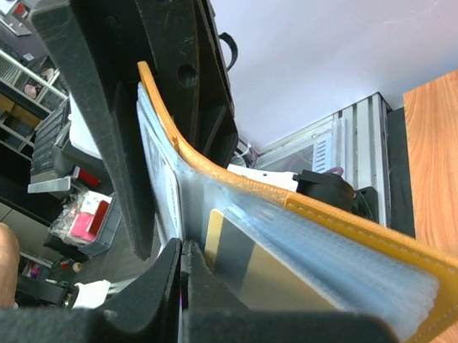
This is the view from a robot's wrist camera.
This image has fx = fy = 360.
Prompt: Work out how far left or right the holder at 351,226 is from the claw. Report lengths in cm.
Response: 4.8 centimetres right

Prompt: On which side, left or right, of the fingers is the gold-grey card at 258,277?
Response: right

